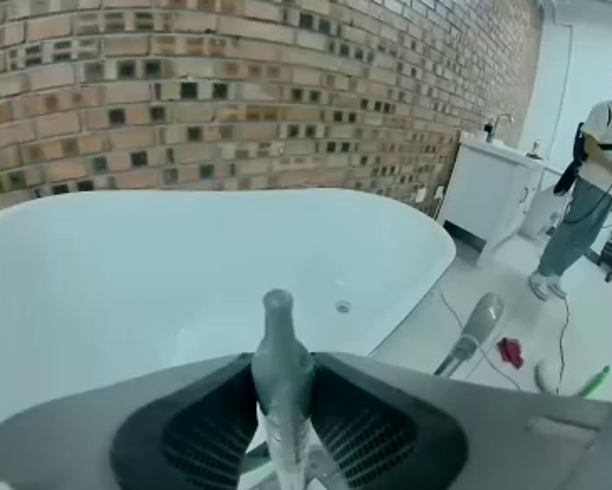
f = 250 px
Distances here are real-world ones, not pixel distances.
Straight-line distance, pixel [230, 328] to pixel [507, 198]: 174 centimeters.
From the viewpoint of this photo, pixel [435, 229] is 84 centimeters away.
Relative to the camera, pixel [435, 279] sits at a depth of 56 centimeters.
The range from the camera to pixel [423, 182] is 150 centimeters.
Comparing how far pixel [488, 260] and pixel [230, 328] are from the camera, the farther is pixel [488, 260].
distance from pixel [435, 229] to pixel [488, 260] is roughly 132 centimeters
